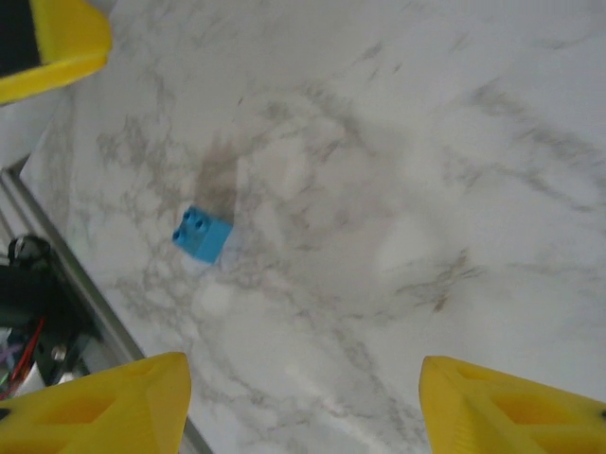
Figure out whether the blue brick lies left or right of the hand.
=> left
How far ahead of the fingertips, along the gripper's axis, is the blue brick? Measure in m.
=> approximately 0.165 m
